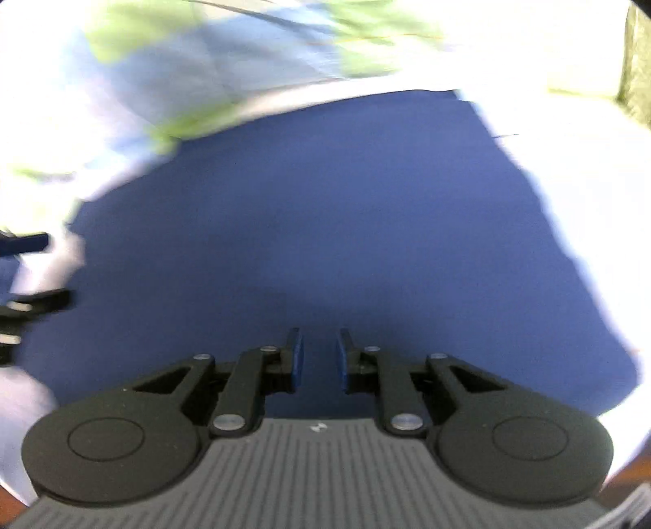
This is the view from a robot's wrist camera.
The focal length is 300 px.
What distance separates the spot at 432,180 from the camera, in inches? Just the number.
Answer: 10.8
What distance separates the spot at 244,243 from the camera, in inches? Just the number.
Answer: 10.1
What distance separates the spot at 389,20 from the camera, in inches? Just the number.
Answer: 12.8
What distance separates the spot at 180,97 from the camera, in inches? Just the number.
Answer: 15.8
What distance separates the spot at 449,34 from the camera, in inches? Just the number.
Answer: 13.1
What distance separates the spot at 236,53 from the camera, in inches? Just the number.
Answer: 14.3
